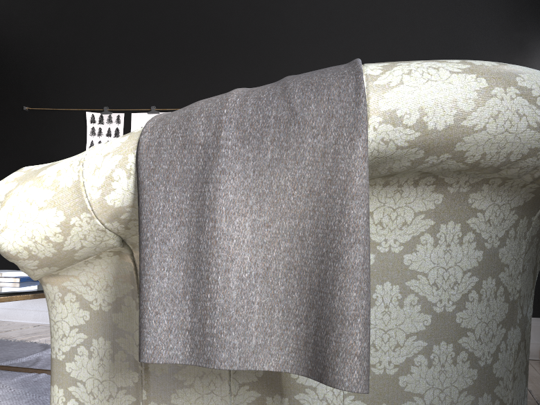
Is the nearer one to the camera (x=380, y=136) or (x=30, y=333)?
(x=380, y=136)

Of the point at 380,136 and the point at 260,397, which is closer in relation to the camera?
the point at 380,136

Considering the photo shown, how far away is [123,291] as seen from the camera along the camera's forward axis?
4.20 feet

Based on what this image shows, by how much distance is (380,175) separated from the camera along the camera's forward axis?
1104mm

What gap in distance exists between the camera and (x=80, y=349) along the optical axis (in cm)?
132

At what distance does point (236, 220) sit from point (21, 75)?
599 centimetres

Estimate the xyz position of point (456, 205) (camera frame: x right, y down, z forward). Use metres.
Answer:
(0.36, 0.01, 1.19)

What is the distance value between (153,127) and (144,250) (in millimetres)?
220

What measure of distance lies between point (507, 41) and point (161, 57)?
10.1 feet

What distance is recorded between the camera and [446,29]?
5238mm

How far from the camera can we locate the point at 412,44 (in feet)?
17.4

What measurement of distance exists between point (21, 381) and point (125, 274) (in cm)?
254

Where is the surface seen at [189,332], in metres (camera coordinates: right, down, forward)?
(-0.13, 0.21, 1.00)

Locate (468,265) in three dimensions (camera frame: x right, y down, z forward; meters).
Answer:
(0.39, 0.12, 1.22)

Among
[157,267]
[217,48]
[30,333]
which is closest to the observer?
[157,267]

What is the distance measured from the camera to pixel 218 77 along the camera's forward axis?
574 cm

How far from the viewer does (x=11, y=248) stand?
117 centimetres

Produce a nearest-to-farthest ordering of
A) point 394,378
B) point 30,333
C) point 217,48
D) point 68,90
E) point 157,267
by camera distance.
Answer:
point 157,267
point 394,378
point 30,333
point 217,48
point 68,90

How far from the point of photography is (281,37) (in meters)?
5.61

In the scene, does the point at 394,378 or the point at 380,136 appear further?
the point at 394,378

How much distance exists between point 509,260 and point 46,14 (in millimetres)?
6051

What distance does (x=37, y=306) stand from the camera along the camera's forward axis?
6017mm

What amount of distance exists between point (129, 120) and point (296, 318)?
17.1 feet
